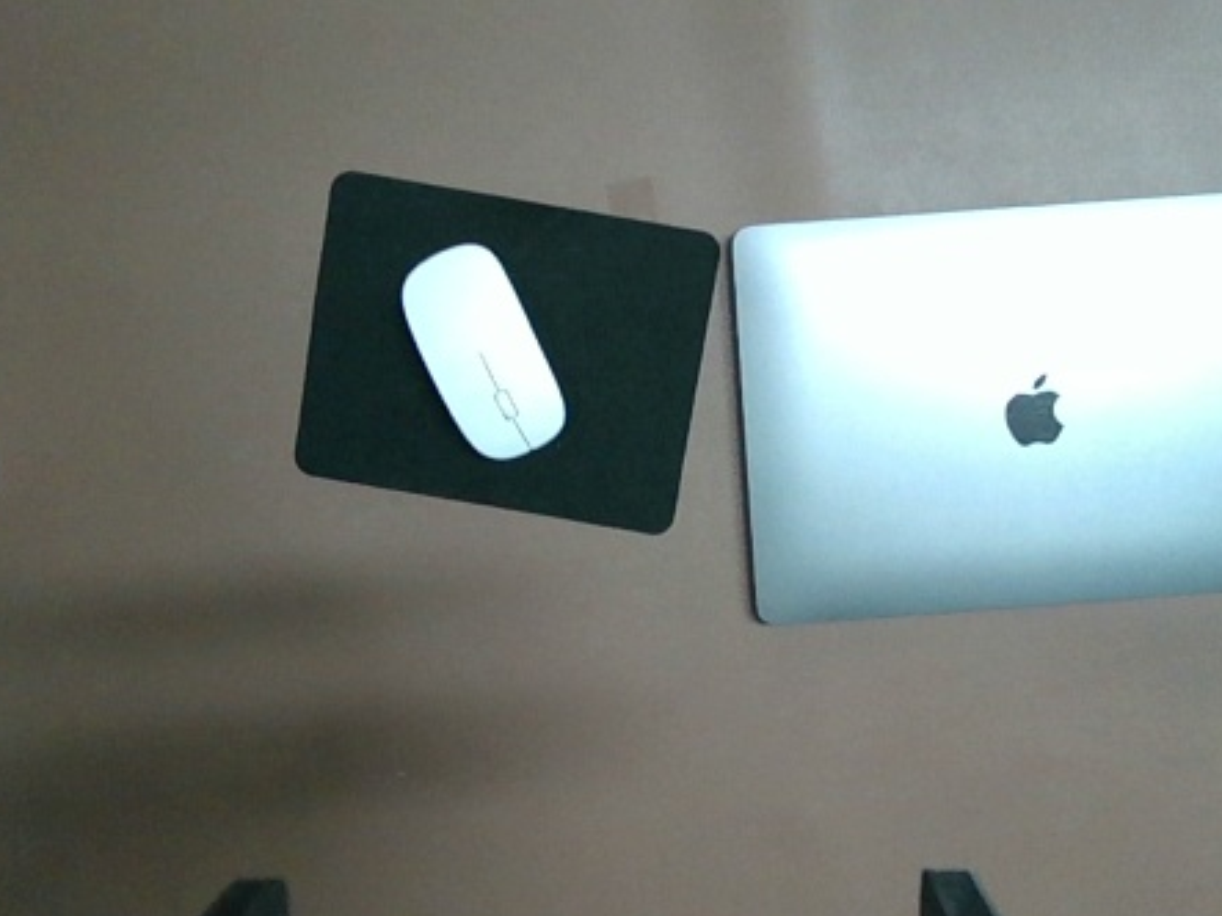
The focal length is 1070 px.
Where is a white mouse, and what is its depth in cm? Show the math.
Location: (470, 329)
Edges: (433, 255), (531, 450)
Apparent size = √((531 − 433)² + (450 − 255)²) = 218 px
Real size ≈ 11.1 cm
Depth = focal length × real size ÷ apparent size = 1070 × 11.1 ÷ 218 = 54.5 cm
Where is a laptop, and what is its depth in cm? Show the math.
Location: (1016, 406)
Edges: (1018, 207), (1045, 603)
Apparent size = √((1045 − 1018)² + (603 − 207)²) = 397 px
Real size ≈ 21.1 cm
Depth = focal length × real size ÷ apparent size = 1070 × 21.1 ÷ 397 = 56.9 cm
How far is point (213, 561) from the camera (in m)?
0.58
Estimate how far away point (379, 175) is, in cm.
55.7
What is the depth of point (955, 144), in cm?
55.6
